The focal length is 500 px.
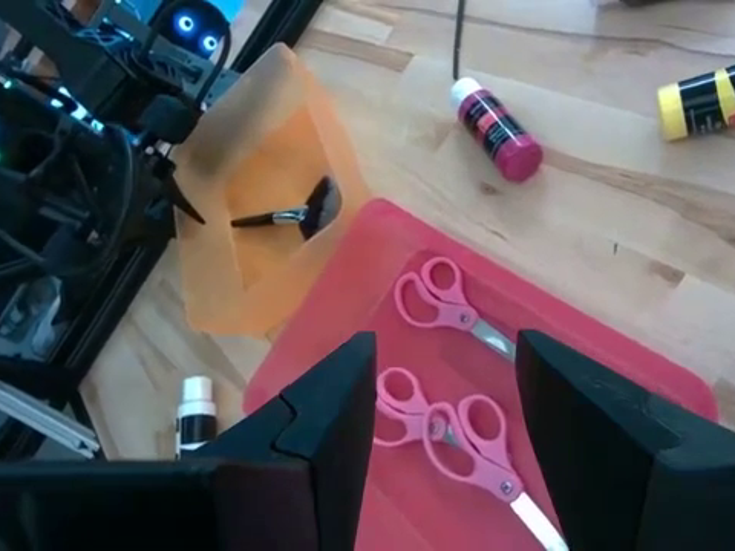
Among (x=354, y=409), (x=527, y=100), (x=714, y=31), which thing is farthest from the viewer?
(x=527, y=100)

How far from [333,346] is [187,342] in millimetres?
224

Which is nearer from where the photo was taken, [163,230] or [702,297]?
[702,297]

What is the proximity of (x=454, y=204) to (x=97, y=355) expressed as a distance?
513 mm

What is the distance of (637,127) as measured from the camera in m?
0.33

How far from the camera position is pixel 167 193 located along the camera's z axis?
478 mm

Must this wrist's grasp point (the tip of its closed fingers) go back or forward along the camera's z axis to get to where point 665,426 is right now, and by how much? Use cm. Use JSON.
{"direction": "back", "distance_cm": 4.5}

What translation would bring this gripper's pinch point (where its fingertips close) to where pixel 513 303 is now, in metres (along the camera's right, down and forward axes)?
(0.081, 0.001, 0.229)

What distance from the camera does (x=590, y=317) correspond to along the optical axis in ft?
0.99

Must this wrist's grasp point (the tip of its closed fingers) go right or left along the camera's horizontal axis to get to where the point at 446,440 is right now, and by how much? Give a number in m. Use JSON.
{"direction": "right", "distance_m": 0.033}

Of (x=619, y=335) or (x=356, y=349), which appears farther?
(x=619, y=335)

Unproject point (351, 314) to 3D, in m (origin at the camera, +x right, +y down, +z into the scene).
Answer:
(-0.012, 0.031, 0.401)

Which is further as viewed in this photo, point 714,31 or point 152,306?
point 152,306

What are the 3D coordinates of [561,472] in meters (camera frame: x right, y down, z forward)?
(0.033, 0.034, 0.083)

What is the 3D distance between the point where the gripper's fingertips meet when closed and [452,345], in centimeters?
25.3

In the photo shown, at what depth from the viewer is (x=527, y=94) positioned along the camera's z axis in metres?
0.39

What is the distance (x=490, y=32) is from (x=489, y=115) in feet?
0.40

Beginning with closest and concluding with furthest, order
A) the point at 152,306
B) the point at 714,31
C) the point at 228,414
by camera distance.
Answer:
the point at 714,31
the point at 228,414
the point at 152,306

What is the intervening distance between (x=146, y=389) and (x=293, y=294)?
0.25 meters

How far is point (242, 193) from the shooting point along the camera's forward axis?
581mm

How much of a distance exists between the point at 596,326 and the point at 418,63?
312 mm

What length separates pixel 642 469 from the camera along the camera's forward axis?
5.9 centimetres

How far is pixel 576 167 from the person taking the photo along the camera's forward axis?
1.126 feet

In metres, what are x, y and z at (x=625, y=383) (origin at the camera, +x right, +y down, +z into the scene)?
(0.041, 0.017, 0.076)

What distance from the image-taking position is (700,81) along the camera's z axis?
27.7cm

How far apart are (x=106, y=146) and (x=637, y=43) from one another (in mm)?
414

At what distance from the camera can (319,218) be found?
0.47m
